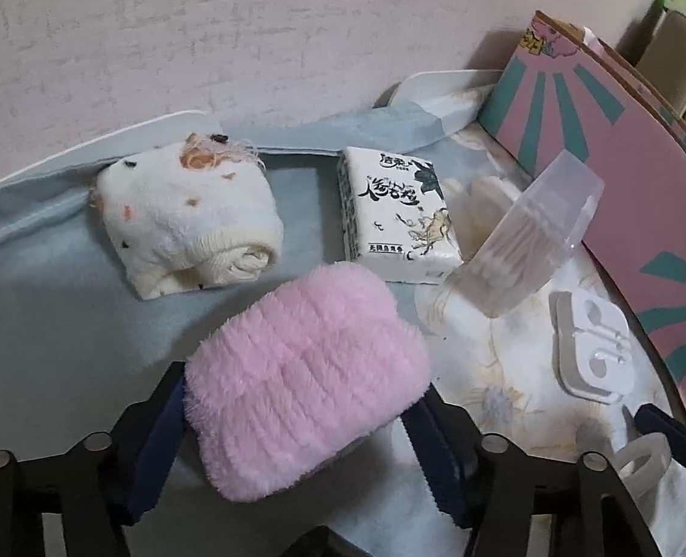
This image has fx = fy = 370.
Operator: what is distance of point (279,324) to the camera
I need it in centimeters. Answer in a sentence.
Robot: In this image, the depth of point (279,324) is roughly 9.8 cm.
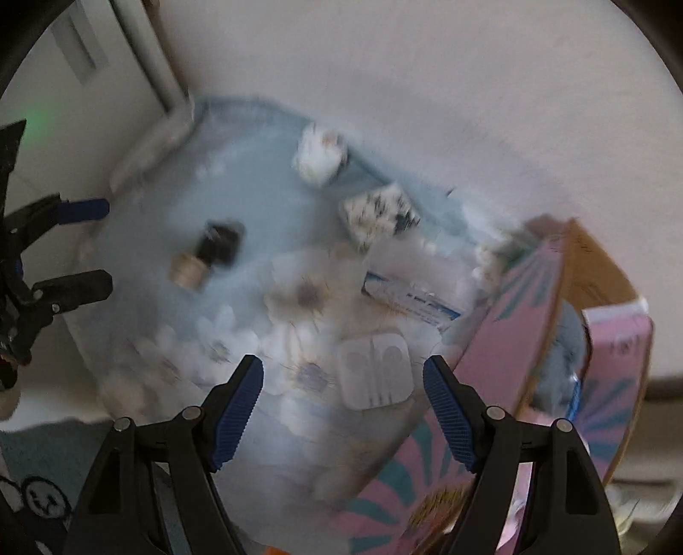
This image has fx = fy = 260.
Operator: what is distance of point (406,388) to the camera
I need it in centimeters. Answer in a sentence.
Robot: In this image, the depth of point (406,388) is roughly 20.5 cm.
